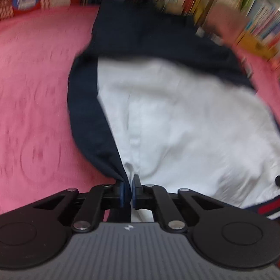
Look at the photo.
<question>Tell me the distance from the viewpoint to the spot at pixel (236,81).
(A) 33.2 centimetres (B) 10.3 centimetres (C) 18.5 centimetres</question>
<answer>A</answer>
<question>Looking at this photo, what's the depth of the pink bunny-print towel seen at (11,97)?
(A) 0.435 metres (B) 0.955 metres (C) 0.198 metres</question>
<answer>C</answer>
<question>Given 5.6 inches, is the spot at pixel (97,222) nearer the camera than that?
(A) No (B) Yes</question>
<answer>B</answer>
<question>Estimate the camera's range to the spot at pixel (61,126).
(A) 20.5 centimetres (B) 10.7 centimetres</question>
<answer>A</answer>
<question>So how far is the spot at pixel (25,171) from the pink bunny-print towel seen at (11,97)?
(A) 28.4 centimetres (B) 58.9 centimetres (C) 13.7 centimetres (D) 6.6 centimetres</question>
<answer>C</answer>
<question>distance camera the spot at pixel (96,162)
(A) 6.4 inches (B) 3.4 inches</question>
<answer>A</answer>
